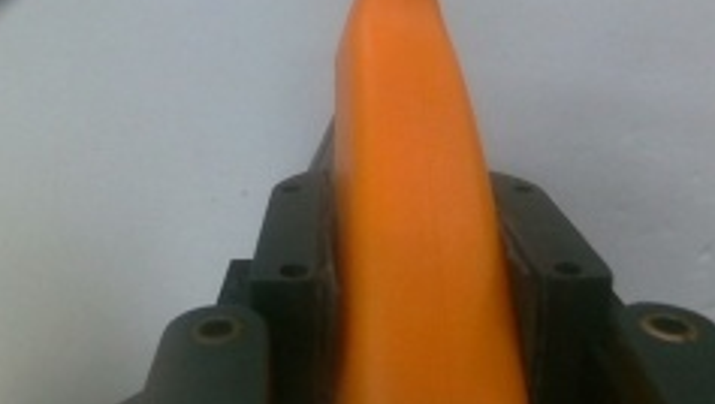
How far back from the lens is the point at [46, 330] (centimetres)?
about 16.4 cm
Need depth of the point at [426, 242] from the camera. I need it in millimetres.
about 86 mm
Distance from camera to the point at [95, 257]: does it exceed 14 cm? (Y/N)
Y
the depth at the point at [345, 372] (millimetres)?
about 78 mm
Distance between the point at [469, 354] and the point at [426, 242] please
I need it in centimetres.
about 1.6 cm
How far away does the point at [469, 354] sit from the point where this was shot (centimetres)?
about 7.7 cm
